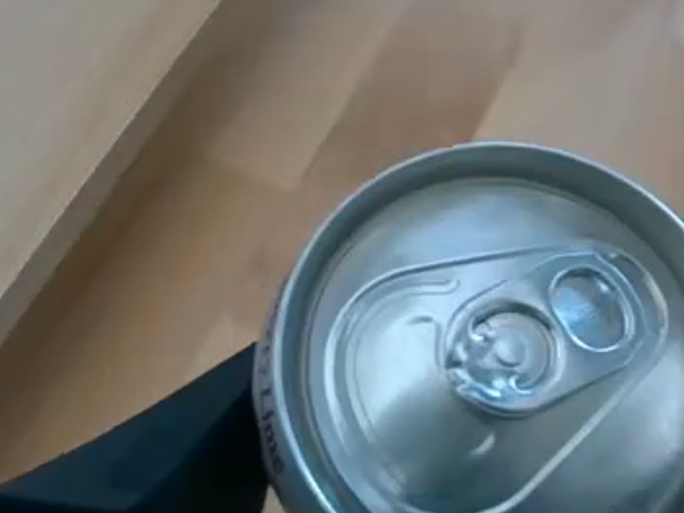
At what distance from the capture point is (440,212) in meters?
0.08

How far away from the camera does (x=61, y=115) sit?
7.27 inches

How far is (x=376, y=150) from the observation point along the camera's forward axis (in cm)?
22.3

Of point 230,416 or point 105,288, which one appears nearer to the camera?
point 230,416

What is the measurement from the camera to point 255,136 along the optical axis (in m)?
0.23

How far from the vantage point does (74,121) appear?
7.22 inches

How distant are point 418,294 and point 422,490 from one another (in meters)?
0.02

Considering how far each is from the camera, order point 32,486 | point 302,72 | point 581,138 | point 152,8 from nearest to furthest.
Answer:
point 32,486, point 152,8, point 581,138, point 302,72

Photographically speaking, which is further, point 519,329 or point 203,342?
point 203,342

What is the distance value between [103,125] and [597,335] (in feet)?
0.50

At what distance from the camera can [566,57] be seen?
0.23 metres

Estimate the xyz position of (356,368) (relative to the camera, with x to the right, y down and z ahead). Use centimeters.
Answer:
(0.2, 1.3, 7.5)

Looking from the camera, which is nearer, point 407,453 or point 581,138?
point 407,453

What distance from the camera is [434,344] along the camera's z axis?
0.07 meters

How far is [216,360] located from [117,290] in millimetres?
42

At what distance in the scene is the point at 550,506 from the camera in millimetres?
70

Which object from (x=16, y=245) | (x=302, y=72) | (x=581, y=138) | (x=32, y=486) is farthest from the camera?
(x=302, y=72)

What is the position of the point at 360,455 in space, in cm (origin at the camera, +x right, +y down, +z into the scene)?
(0.2, 2.3, 7.2)

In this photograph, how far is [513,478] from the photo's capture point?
0.07m

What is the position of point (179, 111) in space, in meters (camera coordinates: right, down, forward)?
(-0.059, -0.053, 0.235)

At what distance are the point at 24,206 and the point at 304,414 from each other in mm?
133

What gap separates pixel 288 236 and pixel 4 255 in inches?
3.22

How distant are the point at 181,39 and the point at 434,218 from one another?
0.458ft
